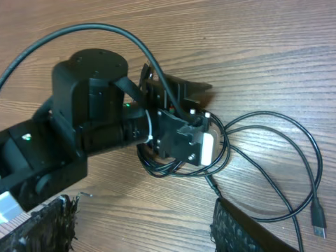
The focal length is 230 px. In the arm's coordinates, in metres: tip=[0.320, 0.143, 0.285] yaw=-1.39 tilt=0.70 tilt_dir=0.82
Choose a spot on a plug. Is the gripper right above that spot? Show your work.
Plug: at (319, 229)
Where the gripper would land: (231, 166)
Error right in the image: about 0.107 m
Error up in the image: about -0.077 m
Image right, in the arm's axes = (cos(yaw), sin(yaw)) = (cos(-1.39), sin(-1.39)) = (0.180, -0.984)
Image up, in the arm's axes = (-sin(yaw), cos(yaw)) = (0.984, 0.180)
Move = error right * image right + error up * image up = 0.107 * (0.180, -0.984) + (-0.077) * (0.984, 0.180) = (-0.057, -0.119) m
Goal = tip + move = (0.320, 0.143) + (-0.057, -0.119) = (0.263, 0.024) m
Length of the move = sqrt((-0.057)^2 + (-0.119)^2) = 0.132 m
Lined up (within 0.02 m)? 0.132 >= 0.02, so no
